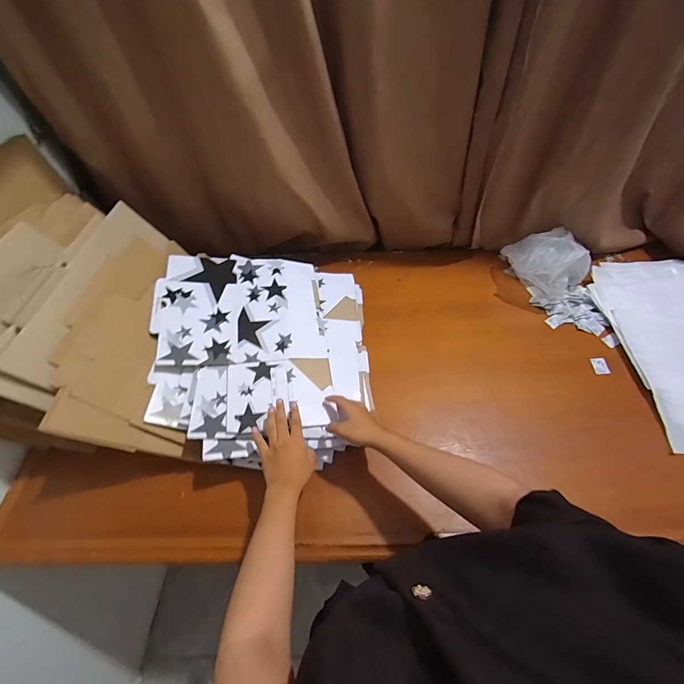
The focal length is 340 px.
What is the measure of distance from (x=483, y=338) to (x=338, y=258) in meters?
0.644

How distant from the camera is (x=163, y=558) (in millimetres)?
584

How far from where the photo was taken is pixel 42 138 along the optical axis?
76.5cm

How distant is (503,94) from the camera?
2.053 feet

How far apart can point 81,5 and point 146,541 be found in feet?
2.906

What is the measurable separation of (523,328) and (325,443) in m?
0.535

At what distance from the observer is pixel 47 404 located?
0.543 m

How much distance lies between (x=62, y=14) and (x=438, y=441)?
0.975m

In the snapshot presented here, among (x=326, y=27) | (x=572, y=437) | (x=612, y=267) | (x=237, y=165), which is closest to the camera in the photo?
(x=326, y=27)

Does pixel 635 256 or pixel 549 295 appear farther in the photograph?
pixel 635 256

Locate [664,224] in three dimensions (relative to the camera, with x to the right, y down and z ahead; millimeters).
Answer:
(840, -303, 870)

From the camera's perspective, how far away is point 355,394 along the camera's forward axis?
2.234 feet

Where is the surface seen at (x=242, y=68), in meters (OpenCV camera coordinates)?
(-0.166, -0.457, 0.579)

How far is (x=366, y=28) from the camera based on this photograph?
56.2 centimetres

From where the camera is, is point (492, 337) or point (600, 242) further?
point (600, 242)

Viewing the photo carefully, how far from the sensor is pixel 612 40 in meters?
0.552

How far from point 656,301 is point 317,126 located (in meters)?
0.847

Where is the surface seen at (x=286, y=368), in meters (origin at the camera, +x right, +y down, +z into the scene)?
(-0.111, 0.055, 0.681)

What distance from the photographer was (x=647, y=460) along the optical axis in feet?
2.002

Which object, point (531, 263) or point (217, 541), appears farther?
point (531, 263)

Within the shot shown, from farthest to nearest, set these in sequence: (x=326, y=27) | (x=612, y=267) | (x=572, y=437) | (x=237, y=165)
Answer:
1. (x=612, y=267)
2. (x=237, y=165)
3. (x=572, y=437)
4. (x=326, y=27)

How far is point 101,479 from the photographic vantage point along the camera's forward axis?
2.174 ft

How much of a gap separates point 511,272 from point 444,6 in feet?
1.864
